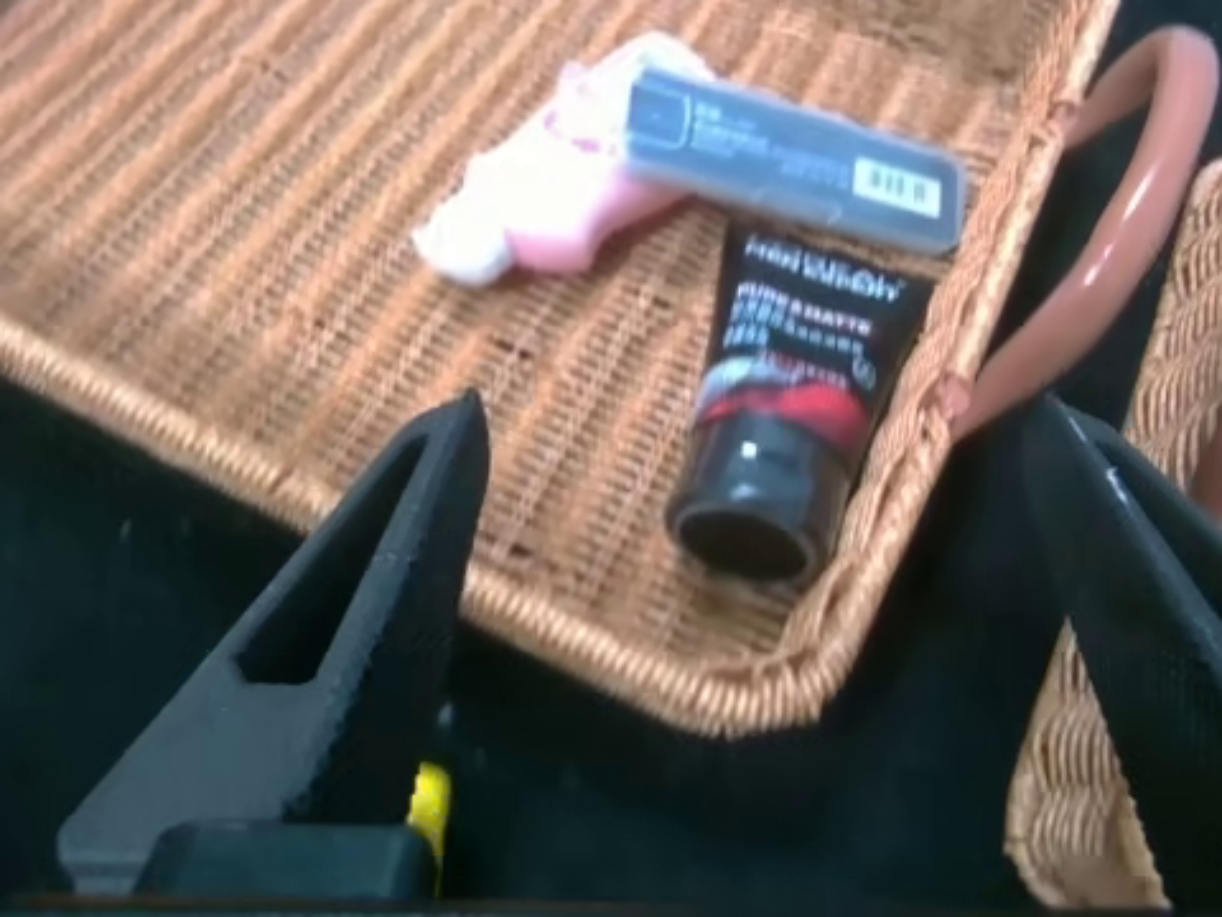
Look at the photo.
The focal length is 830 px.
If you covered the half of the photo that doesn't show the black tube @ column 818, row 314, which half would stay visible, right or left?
Right.
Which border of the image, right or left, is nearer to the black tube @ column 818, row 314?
Right.
